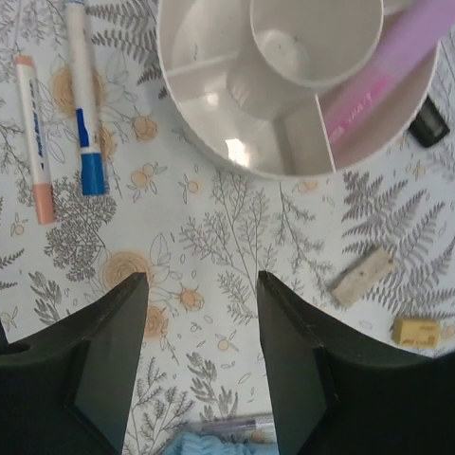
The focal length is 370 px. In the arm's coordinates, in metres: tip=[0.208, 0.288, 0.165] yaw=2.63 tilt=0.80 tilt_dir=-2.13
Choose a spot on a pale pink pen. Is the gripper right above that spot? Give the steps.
Pale pink pen: pixel (428, 19)
Going straight down, the gripper lands at: (194, 241)
Gap right in the picture ~ 0.113 m
Gap up in the picture ~ 0.121 m
Picture right, in the arm's axes = (cos(yaw), sin(yaw)) = (cos(2.63), sin(2.63)) = (-0.872, 0.490)
Picture up, in the arm's axes = (-sin(yaw), cos(yaw)) = (-0.490, -0.872)
Move = gap right * picture right + gap up * picture up = 0.113 * (-0.872, 0.490) + 0.121 * (-0.490, -0.872) = (-0.158, -0.050) m
Target = tip + move = (0.208, 0.288) + (-0.158, -0.050) = (0.050, 0.238) m
Distance to move = sqrt((-0.158)**2 + (-0.050)**2) = 0.166 m
Lined up (within 0.02 m)? 0.166 >= 0.02, so no
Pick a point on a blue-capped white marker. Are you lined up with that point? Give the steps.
Blue-capped white marker: pixel (92, 175)
Going straight down, the gripper lands at: (194, 241)
Gap right in the picture ~ -0.075 m
Gap up in the picture ~ 0.051 m
Picture right, in the arm's axes = (cos(yaw), sin(yaw)) = (cos(2.63), sin(2.63)) = (-0.872, 0.490)
Picture up, in the arm's axes = (-sin(yaw), cos(yaw)) = (-0.490, -0.872)
Move = gap right * picture right + gap up * picture up = -0.075 * (-0.872, 0.490) + 0.051 * (-0.490, -0.872) = (0.040, -0.081) m
Target = tip + move = (0.208, 0.288) + (0.040, -0.081) = (0.248, 0.207) m
Distance to move = sqrt(0.040**2 + (-0.081)**2) = 0.090 m
Lined up (within 0.02 m)? 0.090 >= 0.02, so no
